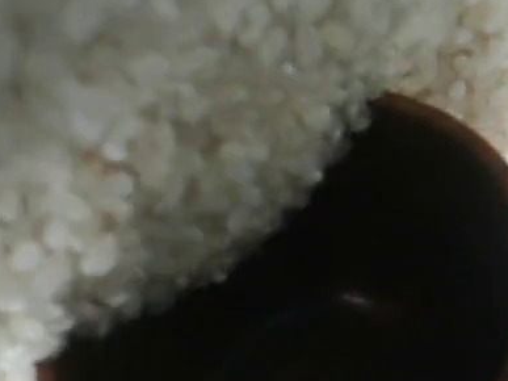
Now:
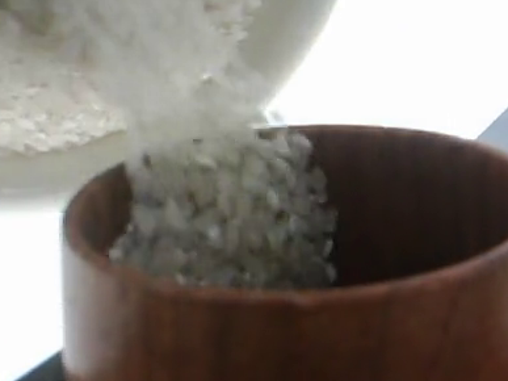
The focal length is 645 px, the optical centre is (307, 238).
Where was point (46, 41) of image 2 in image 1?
out of view
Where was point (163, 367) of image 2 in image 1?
out of view
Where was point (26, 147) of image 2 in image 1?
out of view
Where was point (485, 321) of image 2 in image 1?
out of view
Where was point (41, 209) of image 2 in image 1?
out of view
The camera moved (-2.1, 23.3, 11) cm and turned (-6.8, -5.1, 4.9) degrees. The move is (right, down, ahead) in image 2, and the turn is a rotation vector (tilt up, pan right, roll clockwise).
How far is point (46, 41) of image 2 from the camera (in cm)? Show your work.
In image 1: out of view, so can't triangulate
Depth by eye ≈ 13.0 cm
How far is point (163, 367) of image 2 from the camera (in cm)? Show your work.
In image 1: out of view, so can't triangulate
Depth by eye ≈ 7.0 cm
